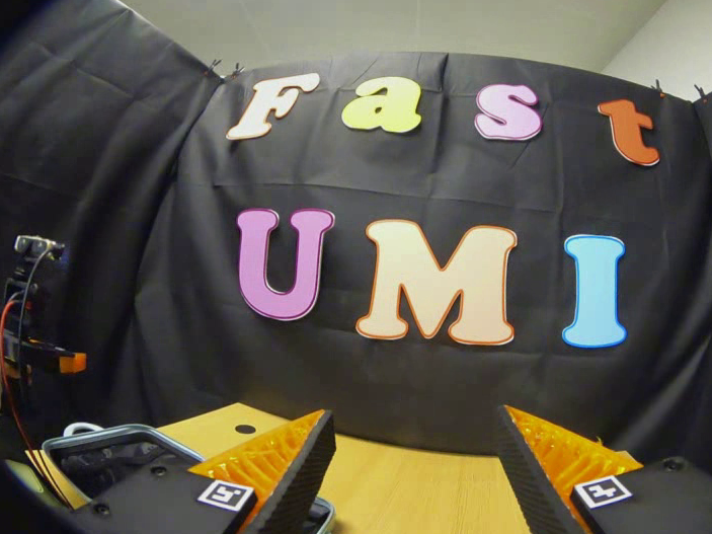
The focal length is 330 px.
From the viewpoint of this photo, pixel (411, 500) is 48 centimetres away.
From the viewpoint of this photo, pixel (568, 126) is 72 centimetres away.
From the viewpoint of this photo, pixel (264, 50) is 228 centimetres away.
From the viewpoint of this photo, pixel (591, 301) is 63 centimetres away.
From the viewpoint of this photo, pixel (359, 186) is 84 centimetres away.
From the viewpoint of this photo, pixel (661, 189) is 59 centimetres away.
